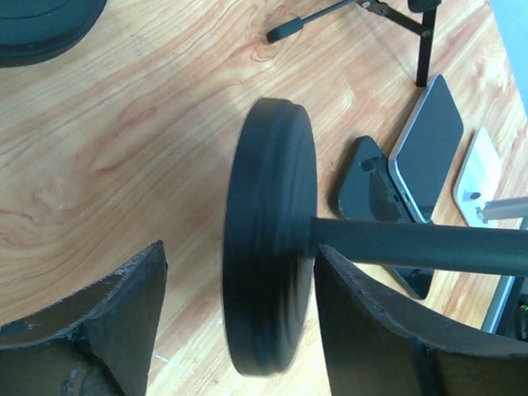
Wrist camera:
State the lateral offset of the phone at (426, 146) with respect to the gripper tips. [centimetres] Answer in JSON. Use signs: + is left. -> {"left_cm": -16.1}
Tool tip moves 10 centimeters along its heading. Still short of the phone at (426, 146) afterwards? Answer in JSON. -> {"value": true}
